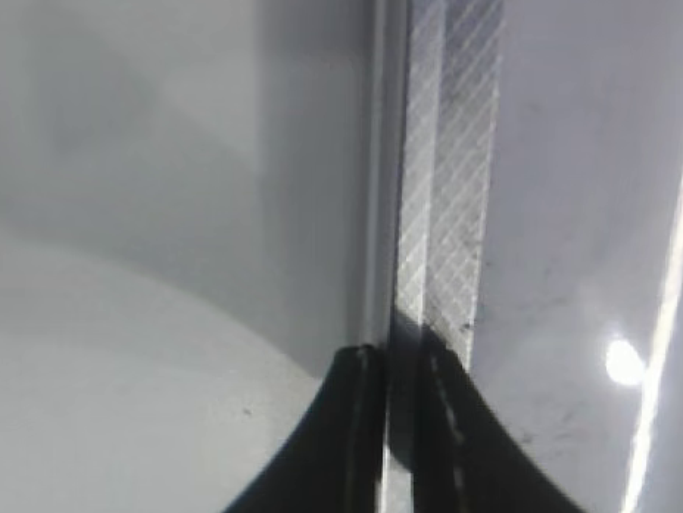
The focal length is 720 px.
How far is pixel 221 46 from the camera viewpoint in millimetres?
96

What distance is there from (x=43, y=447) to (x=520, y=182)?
0.272 ft

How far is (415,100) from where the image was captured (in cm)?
9.8

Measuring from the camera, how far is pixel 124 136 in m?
0.098

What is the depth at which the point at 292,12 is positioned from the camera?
0.095 m

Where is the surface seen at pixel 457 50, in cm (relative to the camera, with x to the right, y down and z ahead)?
(1.6, -2.8, 9.7)

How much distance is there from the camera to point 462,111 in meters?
0.101

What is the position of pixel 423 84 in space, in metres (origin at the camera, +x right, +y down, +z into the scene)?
(0.011, -0.024, 0.098)

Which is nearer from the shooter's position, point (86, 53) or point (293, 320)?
point (86, 53)

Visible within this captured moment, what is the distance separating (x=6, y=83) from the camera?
3.60 inches

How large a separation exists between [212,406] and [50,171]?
0.151ft

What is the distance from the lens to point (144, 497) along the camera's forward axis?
0.127m

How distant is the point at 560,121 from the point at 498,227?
0.019 m

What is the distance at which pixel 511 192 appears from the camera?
4.32 inches

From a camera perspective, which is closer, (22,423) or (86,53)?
(86,53)

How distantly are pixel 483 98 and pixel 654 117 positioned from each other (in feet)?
0.098

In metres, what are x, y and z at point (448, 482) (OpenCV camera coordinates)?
(0.012, 0.025, 0.080)

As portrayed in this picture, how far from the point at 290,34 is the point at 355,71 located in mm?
10

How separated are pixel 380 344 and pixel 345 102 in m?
0.041

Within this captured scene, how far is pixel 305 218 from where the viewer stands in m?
0.110
